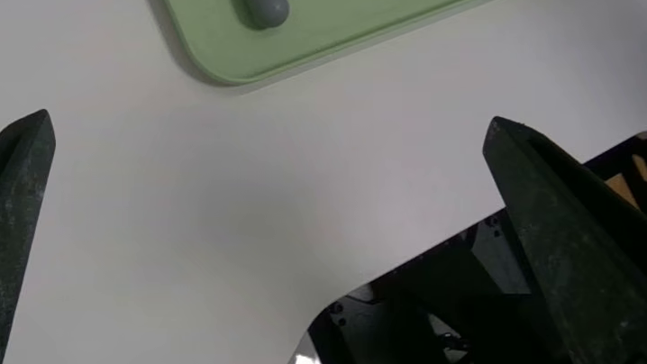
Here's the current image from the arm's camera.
Question: Can you tell how far the spot at pixel (x=588, y=32) is from the camera?
(A) 49.4 cm
(B) 106.0 cm
Answer: A

Question: Can you tell how far the spot at pixel (x=418, y=13) is from the camera?
(A) 168.9 cm
(B) 84.3 cm
(C) 42.0 cm
Answer: C

Question: Can you tell how far the spot at pixel (x=495, y=250) is from the camera?
(A) 28.8 cm
(B) 52.5 cm
Answer: B

Question: Can you tell how far the spot at pixel (x=545, y=226) is from the camera?
(A) 7.7 cm
(B) 11.0 cm
Answer: B

